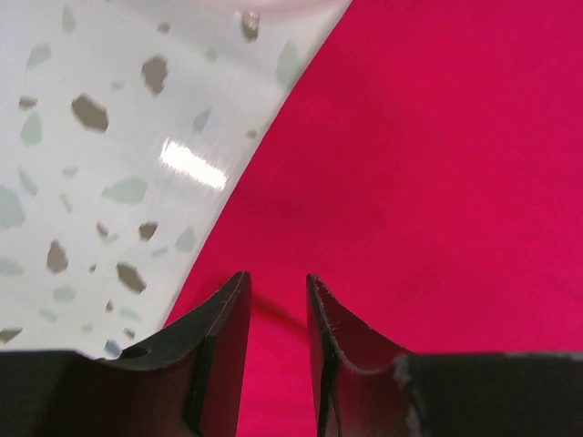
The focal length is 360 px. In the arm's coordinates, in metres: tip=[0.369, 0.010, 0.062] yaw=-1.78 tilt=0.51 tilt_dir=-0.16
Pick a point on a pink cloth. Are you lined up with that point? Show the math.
Pink cloth: pixel (414, 177)
Going straight down, the gripper lands at: (283, 236)
Gap right in the image ≈ 0.066 m
Gap up in the image ≈ 0.034 m
Image right, in the arm's axes = (cos(yaw), sin(yaw)) = (cos(-1.78), sin(-1.78)) = (-0.208, -0.978)
Image up, in the arm's axes = (-sin(yaw), cos(yaw)) = (0.978, -0.208)
Move = gap right · image right + gap up · image up = 0.066 · (-0.208, -0.978) + 0.034 · (0.978, -0.208) = (0.020, -0.072) m
New position = tip + move = (0.369, 0.010) + (0.020, -0.072) = (0.389, -0.062) m
Length of the move = √(0.020² + (-0.072)²) = 0.075 m
Lined up (within 0.02 m)? 0.075 ≥ 0.02, so no
